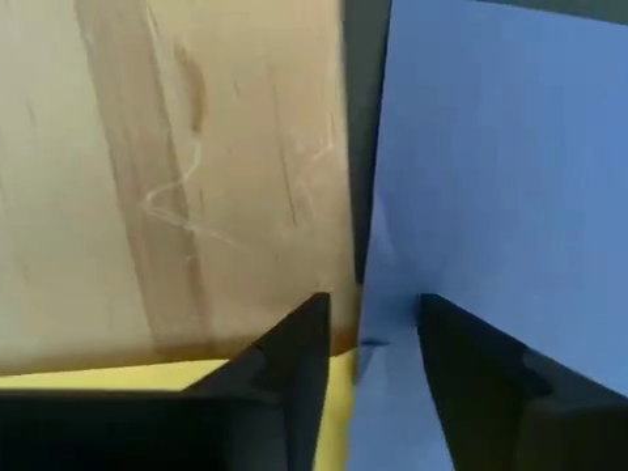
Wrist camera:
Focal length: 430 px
For the next grasp on the blue sheet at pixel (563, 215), shift left or shift right? -> right
remaining gripper advance to the blue sheet in millimetres? -> 9
From what the wrist cam shows, up or down to be dead-on the blue sheet? -> up
